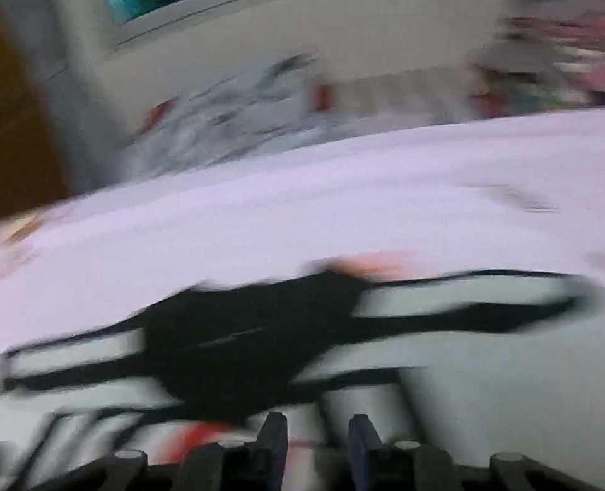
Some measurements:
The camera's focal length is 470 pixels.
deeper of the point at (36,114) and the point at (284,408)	point at (36,114)
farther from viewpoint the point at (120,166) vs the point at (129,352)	point at (120,166)
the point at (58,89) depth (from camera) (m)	1.7
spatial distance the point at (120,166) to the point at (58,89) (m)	0.4
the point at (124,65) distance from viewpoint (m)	1.7
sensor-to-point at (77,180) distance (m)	1.8
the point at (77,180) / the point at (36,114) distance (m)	0.4
